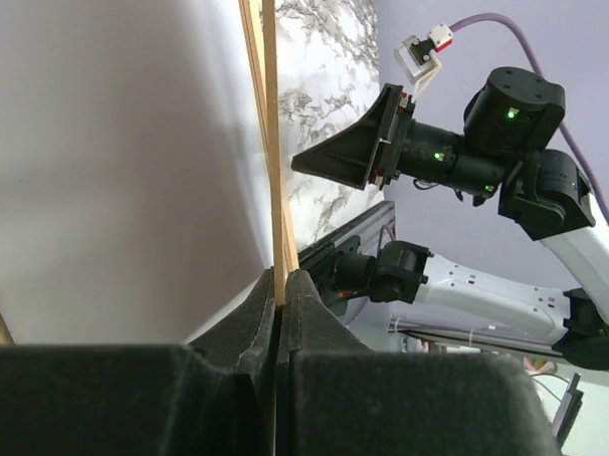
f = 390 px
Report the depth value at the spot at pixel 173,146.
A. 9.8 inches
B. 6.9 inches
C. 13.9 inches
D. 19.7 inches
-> C
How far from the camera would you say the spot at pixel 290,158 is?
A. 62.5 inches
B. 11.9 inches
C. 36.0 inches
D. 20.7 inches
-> D
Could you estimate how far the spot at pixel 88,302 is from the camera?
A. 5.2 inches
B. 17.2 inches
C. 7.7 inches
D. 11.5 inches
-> D
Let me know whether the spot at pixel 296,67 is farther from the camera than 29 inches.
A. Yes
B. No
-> B
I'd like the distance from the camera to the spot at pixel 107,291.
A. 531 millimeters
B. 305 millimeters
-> B
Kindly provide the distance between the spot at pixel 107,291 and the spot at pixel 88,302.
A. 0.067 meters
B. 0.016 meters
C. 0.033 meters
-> B
